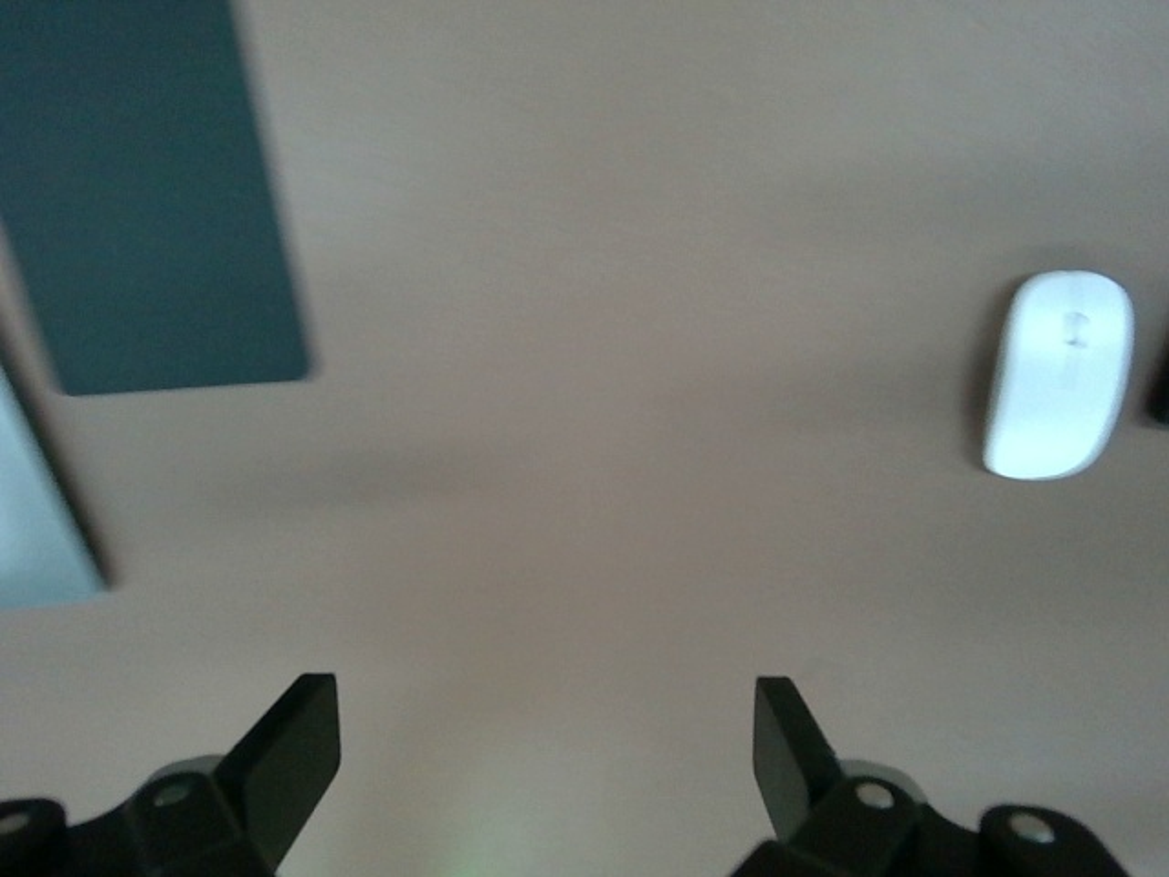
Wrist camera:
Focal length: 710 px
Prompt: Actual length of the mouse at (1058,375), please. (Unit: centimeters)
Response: Roughly 11 cm at its longest.

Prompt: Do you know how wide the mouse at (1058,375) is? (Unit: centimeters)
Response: 6 cm, roughly.

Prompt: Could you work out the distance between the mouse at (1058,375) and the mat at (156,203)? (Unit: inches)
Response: Just about 19 in.

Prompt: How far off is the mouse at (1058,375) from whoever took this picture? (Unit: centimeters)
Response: 35 cm, roughly.

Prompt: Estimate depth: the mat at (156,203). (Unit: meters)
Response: It's roughly 0.37 m from the lens.

